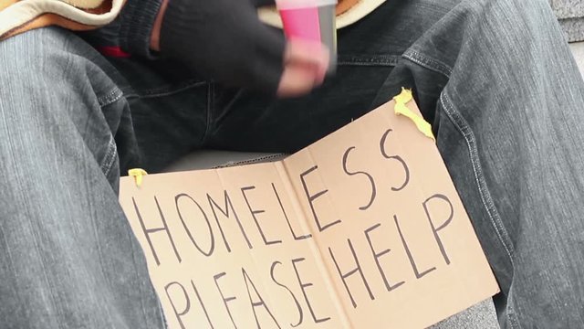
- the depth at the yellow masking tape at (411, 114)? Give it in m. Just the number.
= 1.35
